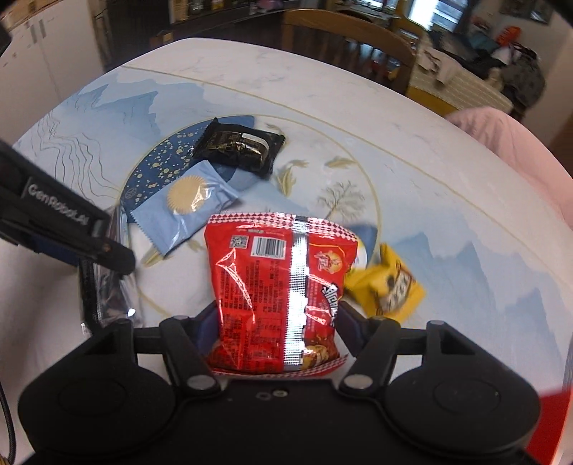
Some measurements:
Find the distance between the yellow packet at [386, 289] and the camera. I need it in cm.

Along the camera's viewing axis, the yellow packet at [386, 289] is 17.6 cm out.

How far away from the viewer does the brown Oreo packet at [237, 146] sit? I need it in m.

In this image, the depth of the brown Oreo packet at [237, 146] is roughly 0.231 m.

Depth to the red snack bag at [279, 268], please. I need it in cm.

The estimated depth of the red snack bag at [279, 268] from the camera is 13.8 cm.

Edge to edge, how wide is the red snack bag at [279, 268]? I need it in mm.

A grasp on the red snack bag at [279, 268] requires a jaw opening of about 66 mm.

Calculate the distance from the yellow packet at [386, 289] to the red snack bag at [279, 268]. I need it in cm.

The distance from the yellow packet at [386, 289] to the red snack bag at [279, 268] is 8.6 cm.

